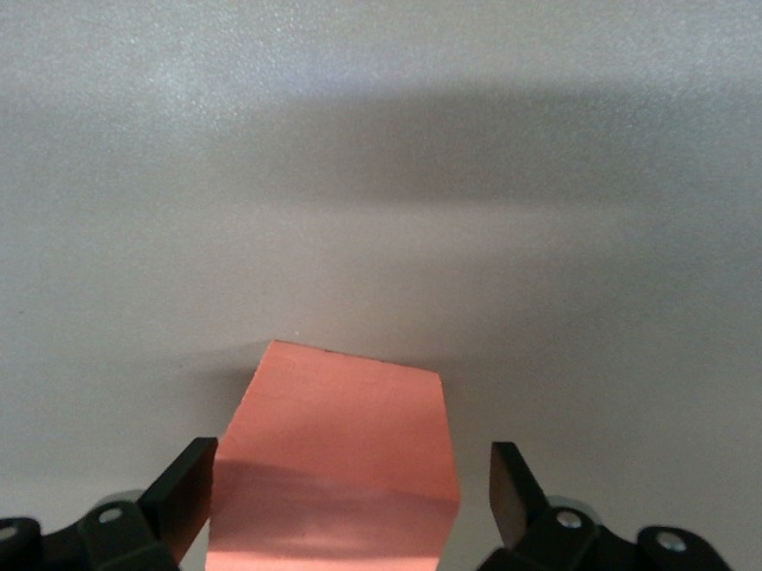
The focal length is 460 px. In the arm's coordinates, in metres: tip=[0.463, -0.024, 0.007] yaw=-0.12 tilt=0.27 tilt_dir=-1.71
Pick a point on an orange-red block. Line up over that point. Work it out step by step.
Orange-red block: pixel (335, 464)
Where the gripper would land: (358, 435)
Gap right in the image ≈ -0.001 m
Gap up in the image ≈ 0.035 m (as if seen from straight overhead; perspective puts the point's pixel below the landing spot)
Image right, in the arm's axes = (cos(yaw), sin(yaw)) = (cos(-0.12), sin(-0.12)) = (0.993, -0.120)
Image up, in the arm's axes = (-sin(yaw), cos(yaw)) = (0.120, 0.993)
Move = gap right × image right + gap up × image up = -0.001 × (0.993, -0.120) + 0.035 × (0.120, 0.993) = (0.003, 0.035) m
Goal = tip + move = (0.463, -0.024) + (0.003, 0.035) = (0.466, 0.011) m
Distance to move = √(0.003² + 0.035²) = 0.035 m
Lined up before the move (within 0.02 m)? 0.035 ≥ 0.02, so no
